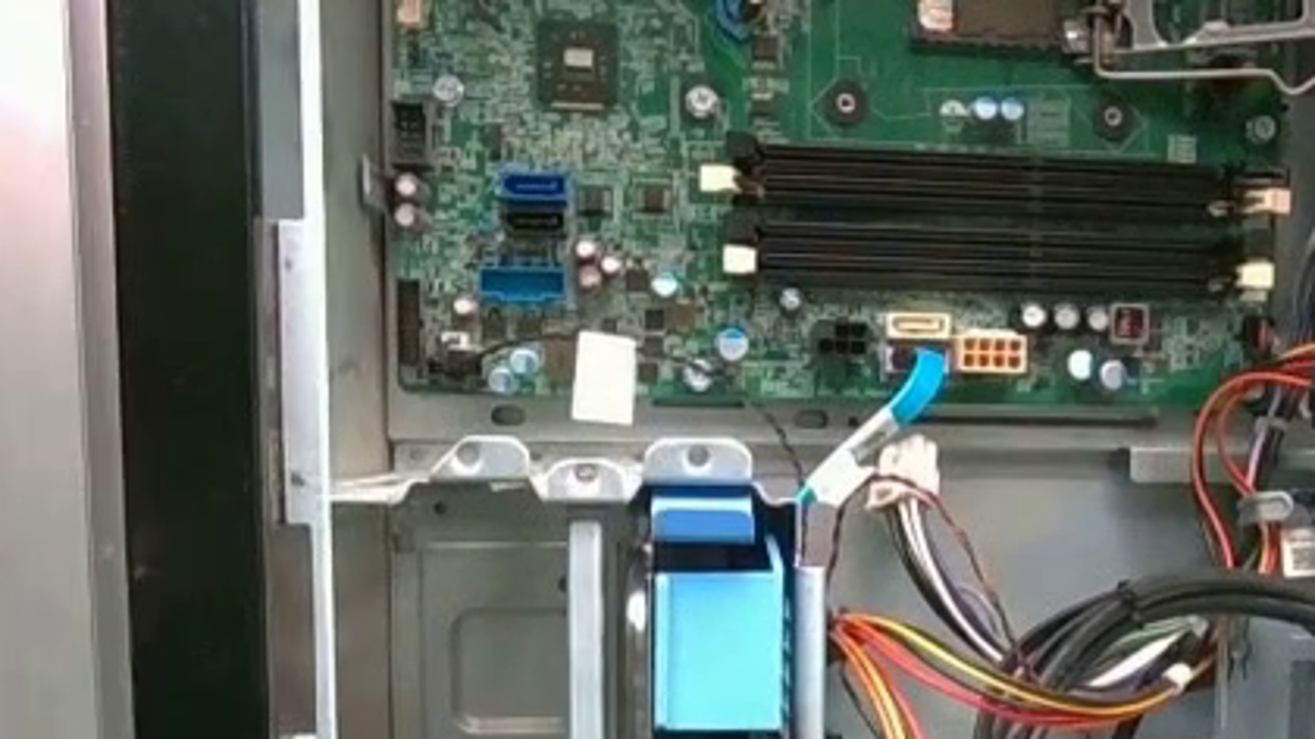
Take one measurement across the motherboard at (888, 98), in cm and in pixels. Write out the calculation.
True size ≈ 24.5 cm
Endpoints: (390, 95), (1279, 102)
Size in the image = √((1279 − 390)² + (102 − 95)²) = 889 px
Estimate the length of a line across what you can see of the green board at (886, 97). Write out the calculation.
True size ≈ 24.2 cm
Endpoints: (392, 97), (1272, 97)
Size in the image = 1272 − 392 = 880 px
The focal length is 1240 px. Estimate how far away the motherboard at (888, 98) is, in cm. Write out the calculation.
Depth = focal length × true size / size in the image = 1240 × 24.5 / 889 = 34.2 cm
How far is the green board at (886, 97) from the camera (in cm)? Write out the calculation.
Depth = focal length × true size / size in the image = 1240 × 24.2 / 880 = 34.1 cm
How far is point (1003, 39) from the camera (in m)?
0.339
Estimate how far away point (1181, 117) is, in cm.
34.8
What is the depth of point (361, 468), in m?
0.310
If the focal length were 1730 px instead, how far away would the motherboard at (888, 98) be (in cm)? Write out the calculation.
Depth = focal length × true size / size in the image = 1730 × 24.5 / 889 = 47.7 cm
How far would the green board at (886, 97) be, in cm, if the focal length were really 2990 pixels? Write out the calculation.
Depth = focal length × true size / size in the image = 2990 × 24.2 / 880 = 82.2 cm
